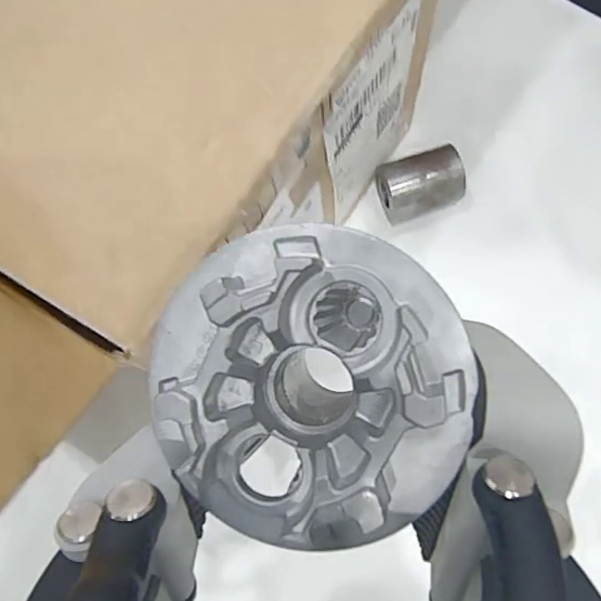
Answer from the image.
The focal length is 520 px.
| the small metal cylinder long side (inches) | 2 |
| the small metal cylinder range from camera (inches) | 13 |
